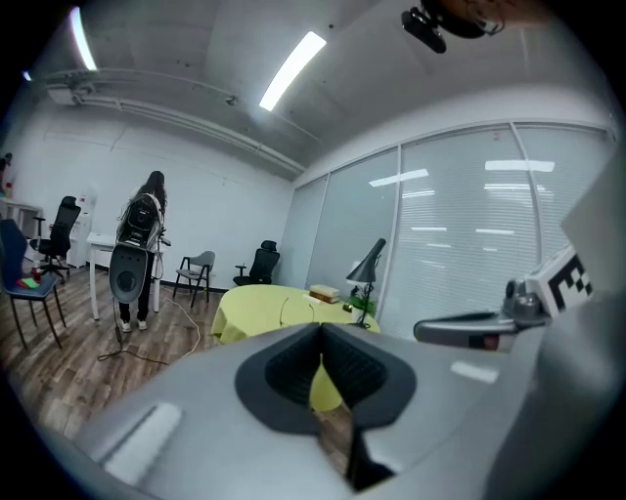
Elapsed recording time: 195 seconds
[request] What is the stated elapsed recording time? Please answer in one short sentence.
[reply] The elapsed recording time is 195 seconds.
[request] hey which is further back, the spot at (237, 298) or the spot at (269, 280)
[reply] spot at (269, 280)
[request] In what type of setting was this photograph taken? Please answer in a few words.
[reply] An indoor office space
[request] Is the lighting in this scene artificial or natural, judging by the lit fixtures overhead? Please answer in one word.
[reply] Artificial
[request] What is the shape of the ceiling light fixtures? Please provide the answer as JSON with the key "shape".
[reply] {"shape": "long rectangle"}
